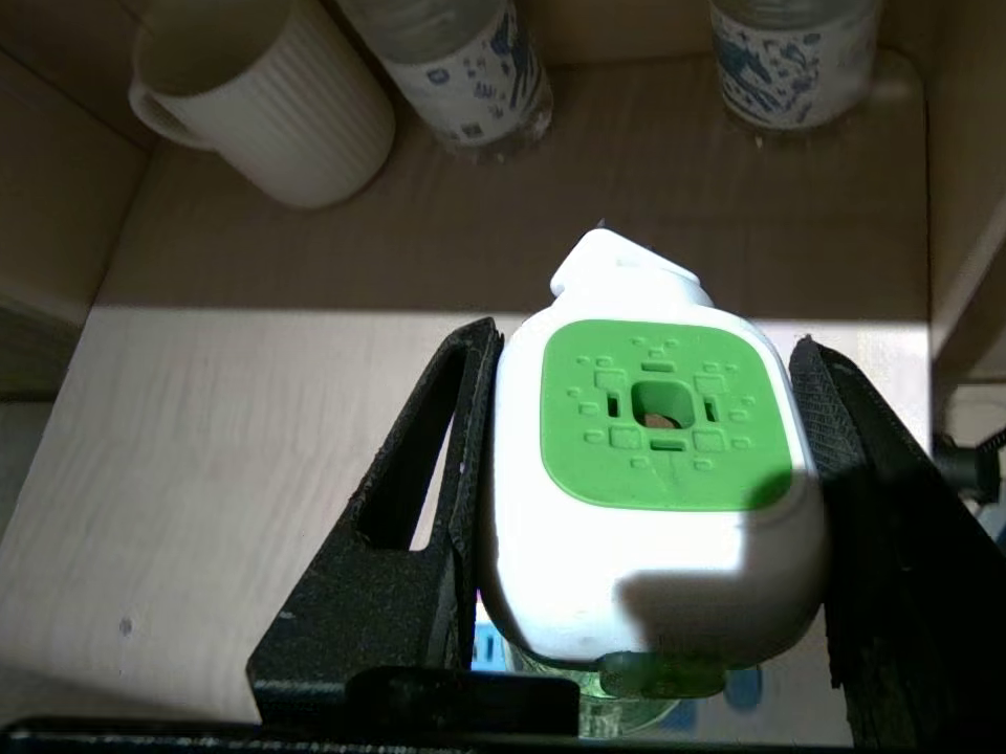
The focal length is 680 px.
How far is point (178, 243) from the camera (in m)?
0.408
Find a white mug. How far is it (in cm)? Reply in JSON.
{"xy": [256, 90], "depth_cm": 31.0}
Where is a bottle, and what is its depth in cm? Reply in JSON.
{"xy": [791, 43], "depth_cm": 25.7}
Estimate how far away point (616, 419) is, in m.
0.087
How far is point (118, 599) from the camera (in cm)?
34.5
